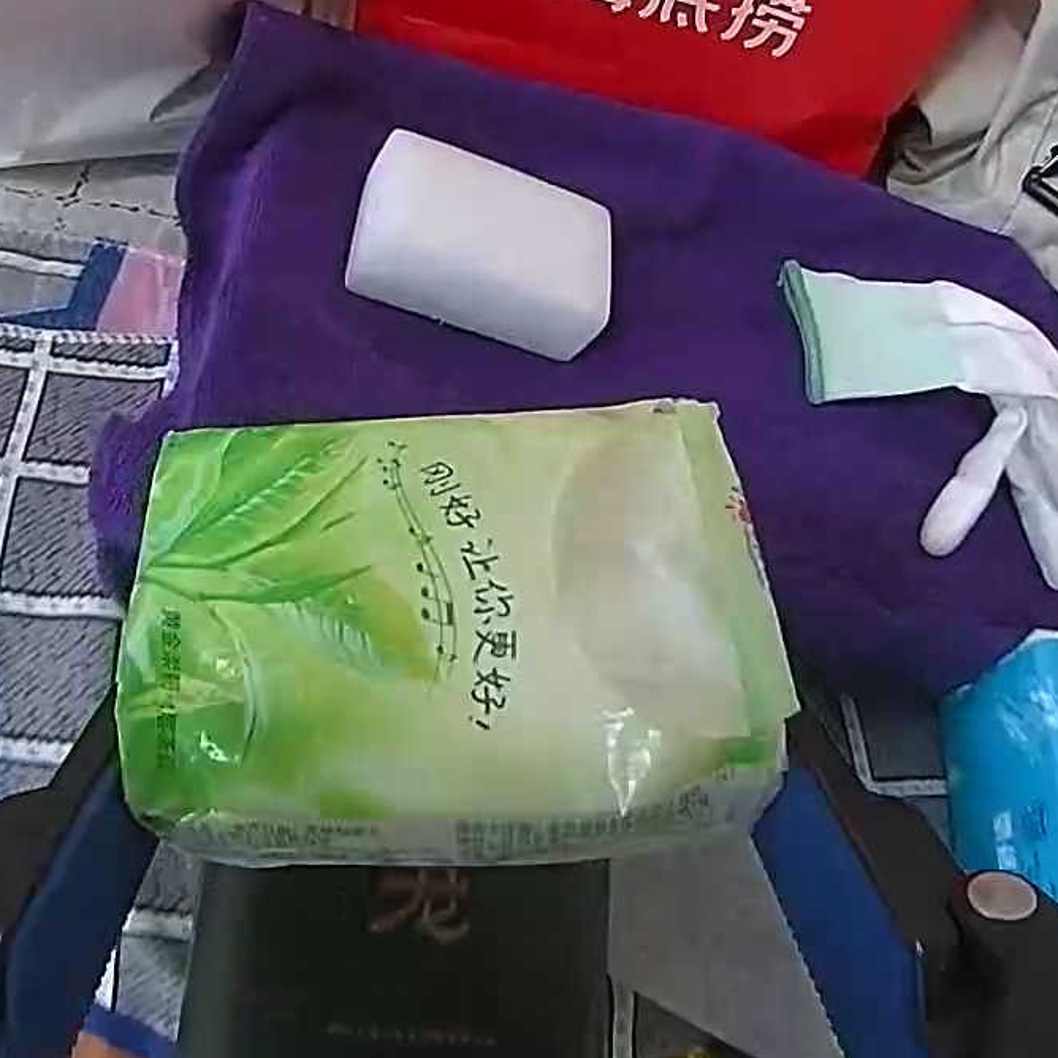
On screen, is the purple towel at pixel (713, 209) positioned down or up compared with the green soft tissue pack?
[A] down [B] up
[B]
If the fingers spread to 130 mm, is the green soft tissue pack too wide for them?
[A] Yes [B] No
[B]
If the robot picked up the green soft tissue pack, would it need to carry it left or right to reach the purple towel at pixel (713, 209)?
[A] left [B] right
[B]
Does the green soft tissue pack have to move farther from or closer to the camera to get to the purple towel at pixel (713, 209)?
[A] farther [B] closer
[A]
